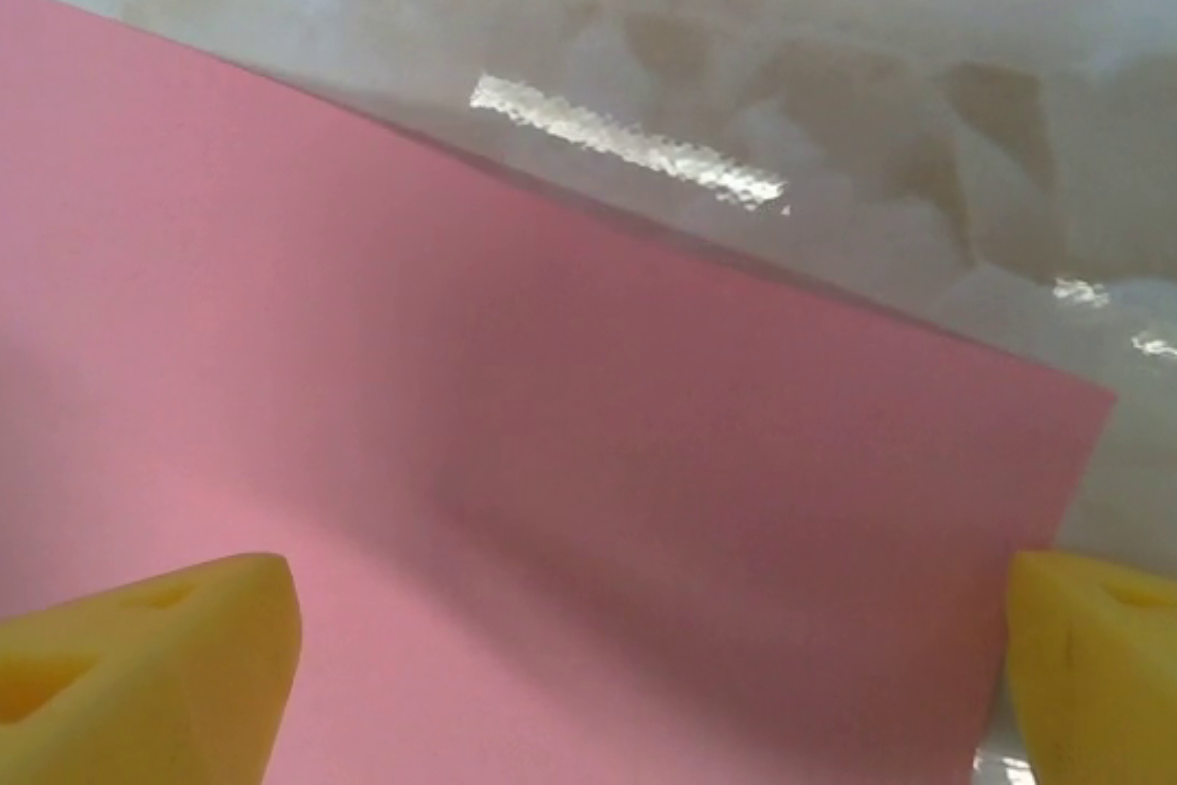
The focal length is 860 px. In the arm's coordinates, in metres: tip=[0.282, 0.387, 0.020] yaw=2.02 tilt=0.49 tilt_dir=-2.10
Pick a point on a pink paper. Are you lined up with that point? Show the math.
Pink paper: at (628, 510)
Going straight down, the gripper lands at: (672, 557)
Gap right in the image ≈ -0.005 m
Gap up in the image ≈ 0.006 m
Image right, in the arm's axes = (cos(yaw), sin(yaw)) = (cos(2.02), sin(2.02)) = (-0.434, 0.901)
Image up, in the arm's axes = (-sin(yaw), cos(yaw)) = (-0.901, -0.434)
Move = gap right * image right + gap up * image up = -0.005 * (-0.434, 0.901) + 0.006 * (-0.901, -0.434) = (-0.003, -0.007) m
Target = tip + move = (0.282, 0.387) + (-0.003, -0.007) = (0.279, 0.380) m
Distance to move = sqrt((-0.003)^2 + (-0.007)^2) = 0.008 m
Lined up (within 0.02 m)? 0.008 < 0.02, so yes
